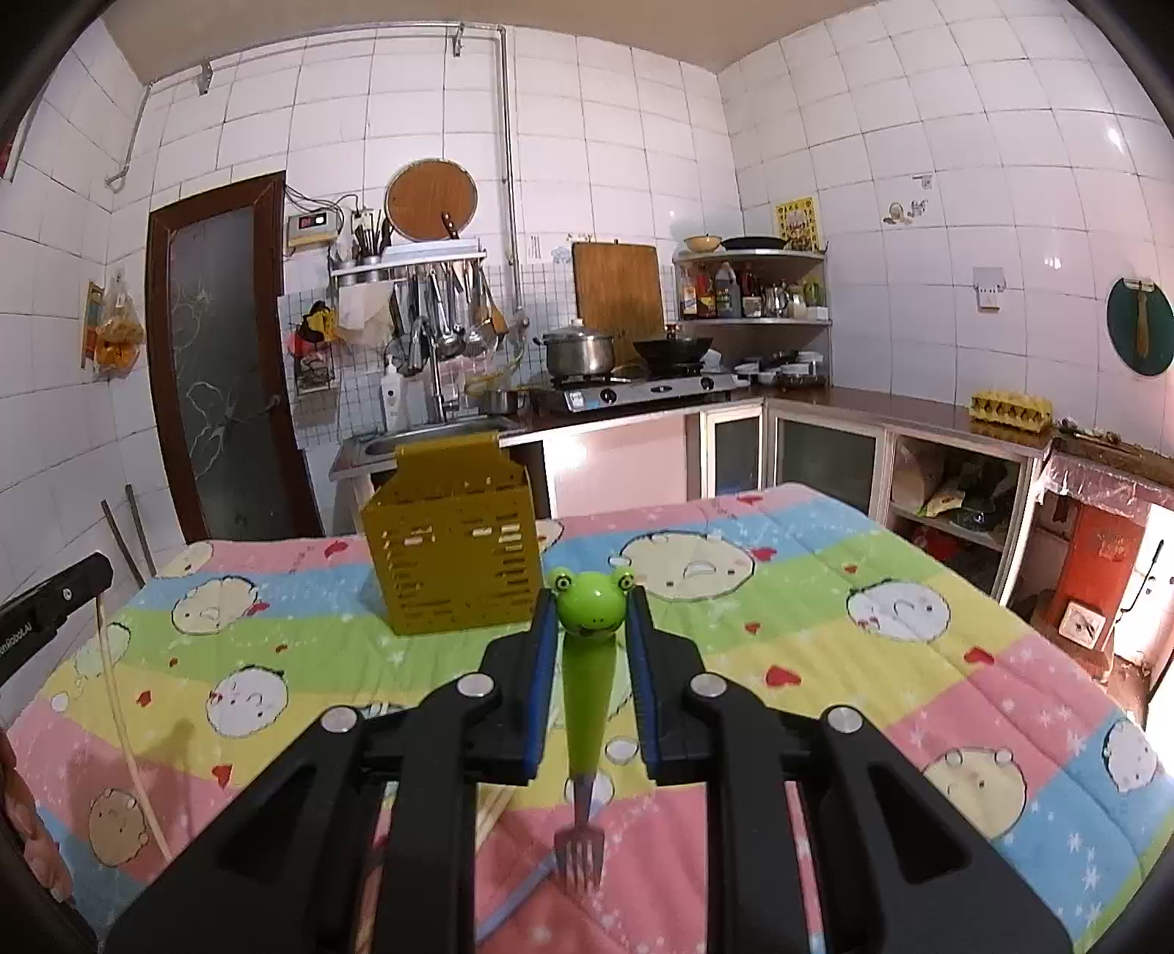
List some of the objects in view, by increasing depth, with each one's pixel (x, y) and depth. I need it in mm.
- yellow plastic basket: [451, 536], 372 mm
- silver gas stove: [573, 396], 1383 mm
- round wooden cutting board: [417, 198], 1410 mm
- stainless steel pot: [570, 351], 1481 mm
- metal ladle: [448, 341], 1533 mm
- white plastic bottle: [394, 403], 1539 mm
- metal ladle: [481, 337], 1615 mm
- black wok: [665, 351], 1634 mm
- stainless steel pot: [492, 402], 1686 mm
- yellow bowl: [704, 244], 1857 mm
- rectangular wooden cutting board: [618, 287], 1879 mm

